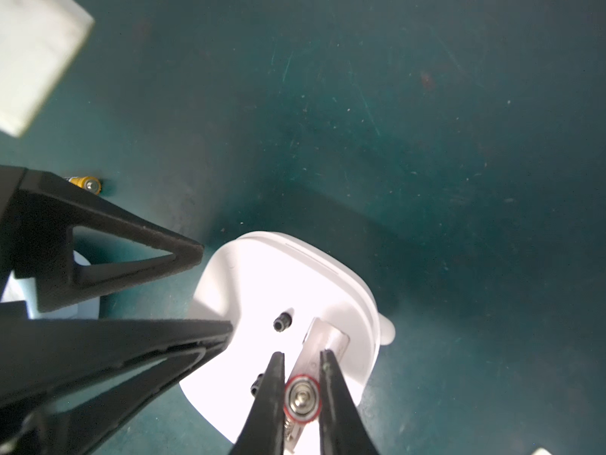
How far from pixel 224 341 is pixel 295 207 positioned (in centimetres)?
7.9

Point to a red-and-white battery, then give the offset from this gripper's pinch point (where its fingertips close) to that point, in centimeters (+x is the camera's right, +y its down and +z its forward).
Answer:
[302,397], offset (0.2, 0.3, -1.1)

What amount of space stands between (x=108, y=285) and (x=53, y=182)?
51mm

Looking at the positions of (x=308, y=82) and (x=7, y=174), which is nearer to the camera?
(x=7, y=174)

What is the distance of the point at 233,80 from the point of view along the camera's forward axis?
167 mm

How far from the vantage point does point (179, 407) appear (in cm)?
17.9

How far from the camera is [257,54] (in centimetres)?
16.3

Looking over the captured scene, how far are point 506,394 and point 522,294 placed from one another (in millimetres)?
47

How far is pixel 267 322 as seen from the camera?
11.7 cm

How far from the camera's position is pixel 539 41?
0.419ft

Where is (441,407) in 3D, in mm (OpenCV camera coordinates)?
(71, 86, 135)

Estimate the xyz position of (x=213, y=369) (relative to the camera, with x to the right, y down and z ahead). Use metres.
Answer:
(-0.043, 0.064, 0.122)

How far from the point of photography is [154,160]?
18.4 centimetres

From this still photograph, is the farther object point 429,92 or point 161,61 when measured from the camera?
point 161,61

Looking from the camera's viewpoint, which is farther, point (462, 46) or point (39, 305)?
point (462, 46)

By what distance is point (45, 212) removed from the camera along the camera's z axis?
10.0cm

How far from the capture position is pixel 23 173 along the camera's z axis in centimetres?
9.1

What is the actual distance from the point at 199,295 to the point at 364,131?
0.400ft
